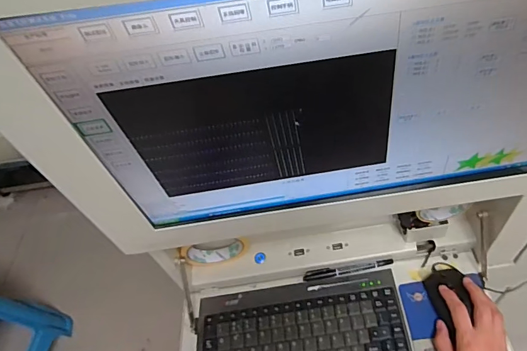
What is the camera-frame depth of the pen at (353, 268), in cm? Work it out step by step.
Edges: (302, 277), (393, 262)
True size across the view ≈ 14.2 cm
Size in pixels = √((393 - 302)² + (277 - 262)²) = 92 px
Focal length ≈ 400 px
Depth = focal length × true size / size in pixels = 400 × 14.2 / 92 = 61.7 cm
